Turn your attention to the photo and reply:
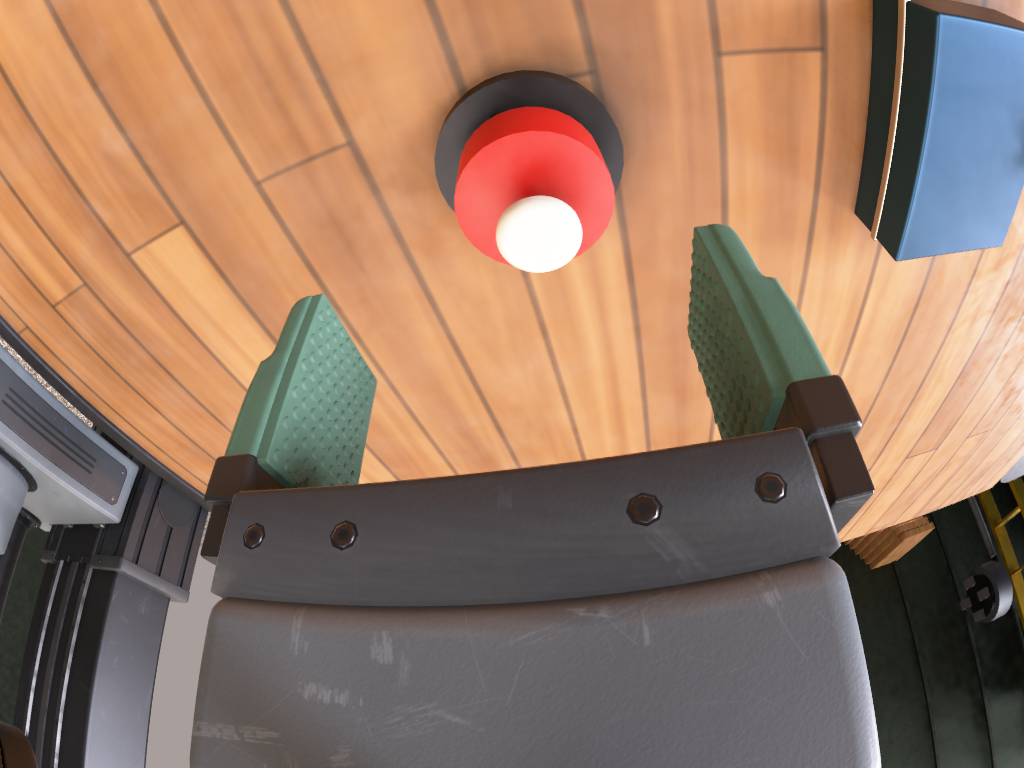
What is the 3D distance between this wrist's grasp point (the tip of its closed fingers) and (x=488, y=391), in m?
0.237

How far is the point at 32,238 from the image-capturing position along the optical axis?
220 millimetres

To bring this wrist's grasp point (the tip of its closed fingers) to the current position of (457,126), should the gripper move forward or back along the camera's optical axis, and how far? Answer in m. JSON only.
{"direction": "forward", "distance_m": 0.069}

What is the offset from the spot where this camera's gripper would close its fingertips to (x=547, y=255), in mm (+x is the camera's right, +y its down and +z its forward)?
(13, -28, 49)

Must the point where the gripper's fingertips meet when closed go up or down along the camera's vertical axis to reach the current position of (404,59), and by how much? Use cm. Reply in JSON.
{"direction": "up", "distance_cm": 12.5}

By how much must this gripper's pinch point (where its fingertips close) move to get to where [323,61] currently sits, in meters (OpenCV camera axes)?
(-0.086, -0.127, 0.049)

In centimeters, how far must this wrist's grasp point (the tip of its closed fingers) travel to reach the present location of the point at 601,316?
18.9

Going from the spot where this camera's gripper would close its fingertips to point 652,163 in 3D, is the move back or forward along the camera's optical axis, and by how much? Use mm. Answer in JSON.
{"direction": "forward", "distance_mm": 96}

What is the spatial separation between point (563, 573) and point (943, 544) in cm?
432.3

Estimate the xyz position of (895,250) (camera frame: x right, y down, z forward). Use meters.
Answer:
(0.209, -0.073, 0.205)

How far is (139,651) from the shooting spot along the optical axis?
38.9 cm

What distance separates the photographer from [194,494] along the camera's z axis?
495 mm

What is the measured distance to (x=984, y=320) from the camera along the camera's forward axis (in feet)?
1.000

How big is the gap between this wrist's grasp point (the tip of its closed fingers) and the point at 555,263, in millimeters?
60

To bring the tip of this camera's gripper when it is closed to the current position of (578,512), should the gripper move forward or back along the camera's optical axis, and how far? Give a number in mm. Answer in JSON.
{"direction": "back", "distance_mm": 67}

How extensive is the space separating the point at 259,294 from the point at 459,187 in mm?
173

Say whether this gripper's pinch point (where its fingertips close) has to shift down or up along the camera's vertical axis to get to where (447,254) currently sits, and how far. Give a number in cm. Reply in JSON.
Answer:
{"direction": "up", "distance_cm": 5.3}

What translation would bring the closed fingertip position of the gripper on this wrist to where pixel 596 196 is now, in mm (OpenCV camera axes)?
(33, -56, 57)

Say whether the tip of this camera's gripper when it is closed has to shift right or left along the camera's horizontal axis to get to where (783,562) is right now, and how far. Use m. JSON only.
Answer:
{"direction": "right", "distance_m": 0.033}

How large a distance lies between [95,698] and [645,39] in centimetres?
70.4
